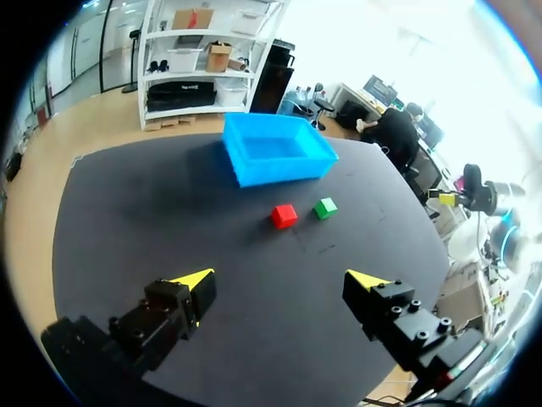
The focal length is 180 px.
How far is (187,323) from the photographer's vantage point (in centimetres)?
6.4

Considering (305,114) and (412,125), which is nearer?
(412,125)

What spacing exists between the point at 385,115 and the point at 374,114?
3.881ft

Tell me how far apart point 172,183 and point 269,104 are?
76.88 inches

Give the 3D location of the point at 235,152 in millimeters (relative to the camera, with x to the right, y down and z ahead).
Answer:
(-85, -106, 325)

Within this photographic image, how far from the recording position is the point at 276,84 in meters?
1.637

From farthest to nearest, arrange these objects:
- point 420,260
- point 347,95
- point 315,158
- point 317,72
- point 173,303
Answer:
point 347,95 > point 317,72 > point 420,260 > point 315,158 > point 173,303

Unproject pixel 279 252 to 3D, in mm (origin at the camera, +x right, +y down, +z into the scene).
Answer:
(0, 73, 284)

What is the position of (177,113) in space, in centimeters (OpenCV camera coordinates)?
(-95.8, -88.7, 130.8)

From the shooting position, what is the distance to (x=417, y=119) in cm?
131.7

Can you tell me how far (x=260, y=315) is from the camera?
217 mm

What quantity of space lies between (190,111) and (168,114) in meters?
0.222

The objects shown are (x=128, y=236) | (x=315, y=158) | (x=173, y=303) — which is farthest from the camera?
(x=315, y=158)

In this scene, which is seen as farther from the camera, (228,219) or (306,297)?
(228,219)

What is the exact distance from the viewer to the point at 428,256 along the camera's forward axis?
43.5 centimetres

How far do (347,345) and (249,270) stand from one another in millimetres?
215

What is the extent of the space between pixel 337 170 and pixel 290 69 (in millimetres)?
1729

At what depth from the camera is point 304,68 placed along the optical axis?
68.44 inches

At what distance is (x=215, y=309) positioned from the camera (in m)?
0.202

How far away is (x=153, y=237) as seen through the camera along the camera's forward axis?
222mm

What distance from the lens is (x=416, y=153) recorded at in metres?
1.374

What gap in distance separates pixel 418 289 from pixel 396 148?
1.575 m

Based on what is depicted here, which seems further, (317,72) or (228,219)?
(317,72)
